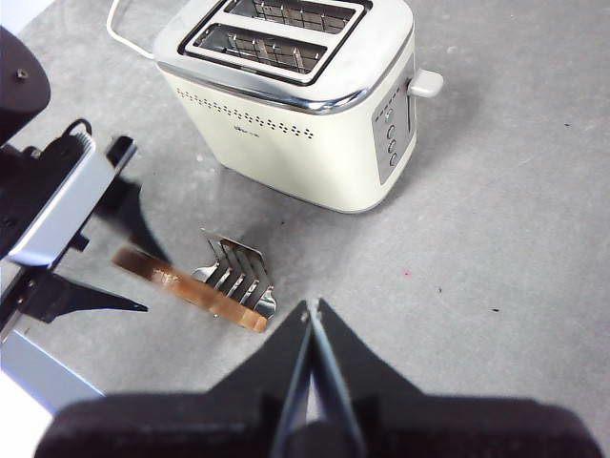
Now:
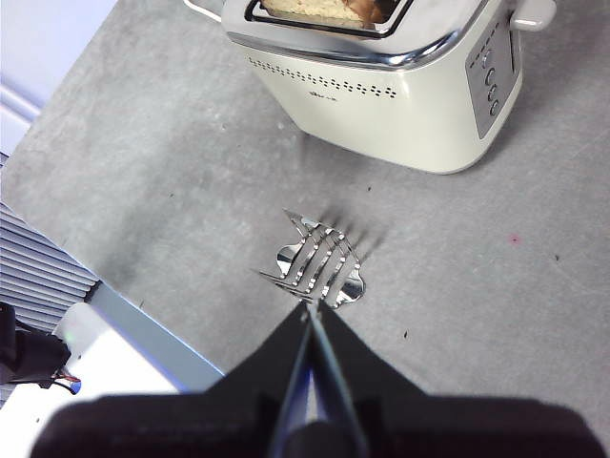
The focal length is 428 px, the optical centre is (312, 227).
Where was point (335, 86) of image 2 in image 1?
[259, 123]
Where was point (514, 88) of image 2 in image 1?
[409, 146]
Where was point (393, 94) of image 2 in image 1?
[310, 136]
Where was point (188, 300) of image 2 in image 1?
[82, 327]
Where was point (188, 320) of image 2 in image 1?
[80, 348]
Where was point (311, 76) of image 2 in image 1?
[237, 112]
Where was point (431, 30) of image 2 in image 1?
[345, 85]
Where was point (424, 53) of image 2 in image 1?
[338, 104]
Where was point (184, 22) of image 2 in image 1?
[106, 50]
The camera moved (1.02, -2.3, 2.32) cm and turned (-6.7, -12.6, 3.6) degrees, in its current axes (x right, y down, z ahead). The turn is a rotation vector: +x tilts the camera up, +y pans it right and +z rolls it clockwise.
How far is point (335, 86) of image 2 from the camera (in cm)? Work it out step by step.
Match in image 1: (259, 123)
Lens distortion: small
Corrected for the turn = (259, 123) rotated by (6.7, 12.6, -3.6) degrees = (345, 69)
Parallax in y = 69 − 86 = -17 px
Pixels from centre = 69 − 227 = -158 px
Depth = (focal length × move down − pixels from centre × move ahead) ÷ parallax = (428 × (-2.3) − (-158) × 2.32) ÷ (-17) = (-984.4 − (-366.56)) ÷ (-17) = -617.84 ÷ (-17) = 36.3 cm
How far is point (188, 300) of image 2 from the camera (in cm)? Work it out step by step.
Match in image 1: (82, 327)
Lens distortion: small
Corrected for the turn = (82, 327) rotated by (6.7, 12.6, -3.6) degrees = (200, 279)
Parallax in y = 279 − 300 = -21 px
Pixels from centre = 279 − 227 = 52 px
Depth = (focal length × move down − pixels from centre × move ahead) ÷ parallax = (428 × (-2.3) − 52 × 2.32) ÷ (-21) = (-984.4 − 120.64) ÷ (-21) = -1105.04 ÷ (-21) = 52.6 cm
